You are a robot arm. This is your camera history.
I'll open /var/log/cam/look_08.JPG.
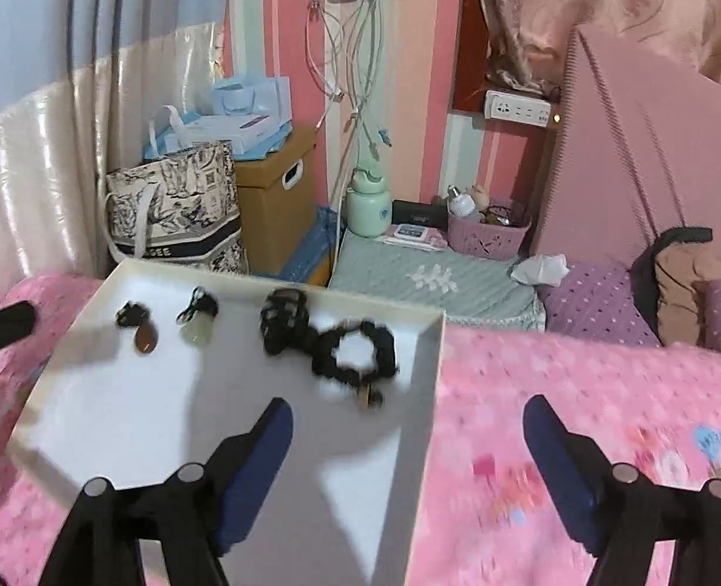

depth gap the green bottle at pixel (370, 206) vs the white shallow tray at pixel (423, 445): 0.640 meters
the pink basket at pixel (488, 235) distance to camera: 0.788 meters
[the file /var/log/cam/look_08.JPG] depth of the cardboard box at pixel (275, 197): 0.719 meters
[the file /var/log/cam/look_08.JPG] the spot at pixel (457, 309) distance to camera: 0.718 meters
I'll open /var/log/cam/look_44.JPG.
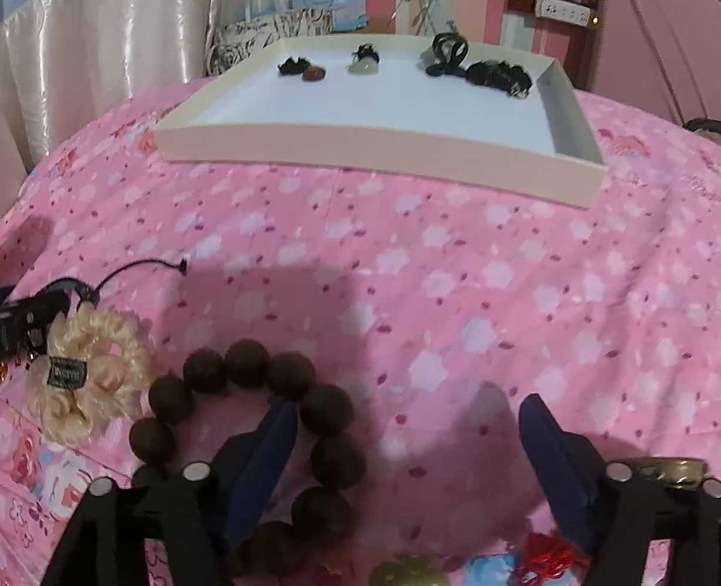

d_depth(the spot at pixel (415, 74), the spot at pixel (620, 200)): 0.132 meters
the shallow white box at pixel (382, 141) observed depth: 0.203 meters
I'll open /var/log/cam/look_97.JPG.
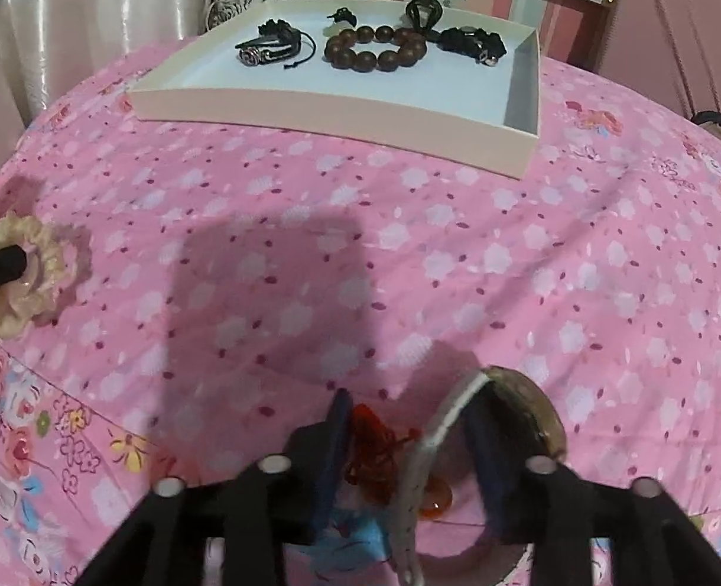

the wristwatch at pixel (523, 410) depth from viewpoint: 0.102 meters
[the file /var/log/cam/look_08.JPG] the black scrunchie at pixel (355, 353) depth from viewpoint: 0.283 meters
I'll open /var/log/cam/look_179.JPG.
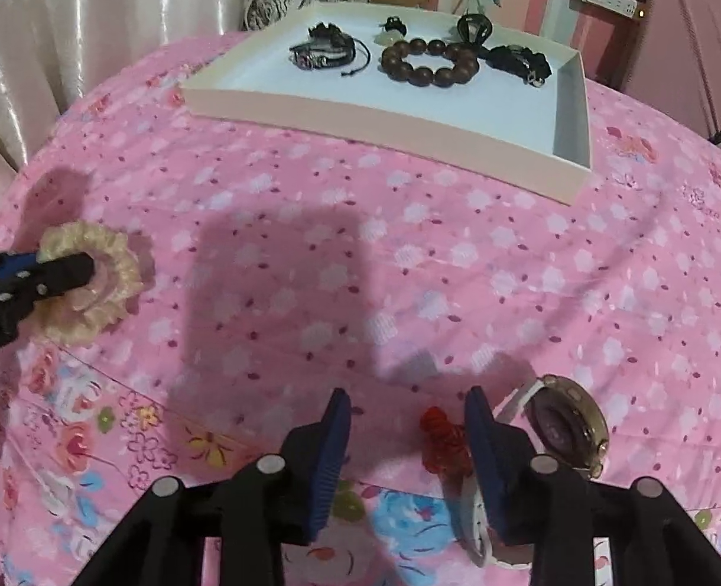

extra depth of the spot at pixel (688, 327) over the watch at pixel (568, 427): 0.035 meters
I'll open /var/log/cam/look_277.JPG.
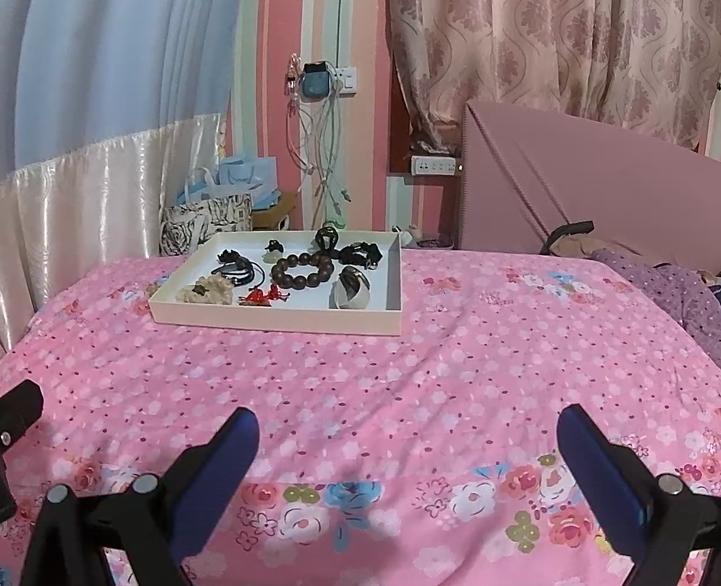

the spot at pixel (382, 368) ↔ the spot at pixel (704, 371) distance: 0.416 meters
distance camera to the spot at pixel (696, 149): 0.978 meters
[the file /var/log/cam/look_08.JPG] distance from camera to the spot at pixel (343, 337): 0.287 meters
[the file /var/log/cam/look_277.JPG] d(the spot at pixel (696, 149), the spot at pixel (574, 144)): 0.742 meters
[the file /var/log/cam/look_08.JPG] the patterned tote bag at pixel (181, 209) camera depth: 0.536 meters
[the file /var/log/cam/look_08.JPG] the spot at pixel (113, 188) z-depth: 0.504 meters
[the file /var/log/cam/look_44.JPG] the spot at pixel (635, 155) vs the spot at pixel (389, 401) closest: The spot at pixel (389, 401)
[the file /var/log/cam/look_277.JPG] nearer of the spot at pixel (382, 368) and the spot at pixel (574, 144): The spot at pixel (382, 368)
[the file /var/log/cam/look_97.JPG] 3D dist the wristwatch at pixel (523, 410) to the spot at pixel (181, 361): 0.140 meters
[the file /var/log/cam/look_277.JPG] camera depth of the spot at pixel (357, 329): 0.411 meters
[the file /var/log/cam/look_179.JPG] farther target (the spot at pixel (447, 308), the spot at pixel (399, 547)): The spot at pixel (447, 308)
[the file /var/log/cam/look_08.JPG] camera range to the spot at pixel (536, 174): 0.795 meters
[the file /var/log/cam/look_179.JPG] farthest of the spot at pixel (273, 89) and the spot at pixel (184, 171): The spot at pixel (273, 89)
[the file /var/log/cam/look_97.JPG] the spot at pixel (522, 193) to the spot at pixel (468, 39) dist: 0.207 meters
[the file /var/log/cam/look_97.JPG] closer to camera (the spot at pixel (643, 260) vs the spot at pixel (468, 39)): The spot at pixel (643, 260)
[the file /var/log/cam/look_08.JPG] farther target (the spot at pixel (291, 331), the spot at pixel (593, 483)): The spot at pixel (291, 331)
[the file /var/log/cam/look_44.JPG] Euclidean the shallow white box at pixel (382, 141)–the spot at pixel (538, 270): 0.116 meters
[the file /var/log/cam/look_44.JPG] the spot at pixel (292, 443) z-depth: 0.106 meters
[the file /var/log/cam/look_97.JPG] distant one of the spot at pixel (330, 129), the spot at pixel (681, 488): The spot at pixel (330, 129)
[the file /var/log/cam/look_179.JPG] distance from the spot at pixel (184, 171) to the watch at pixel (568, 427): 0.288 meters
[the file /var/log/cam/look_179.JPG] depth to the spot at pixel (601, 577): 0.099 meters
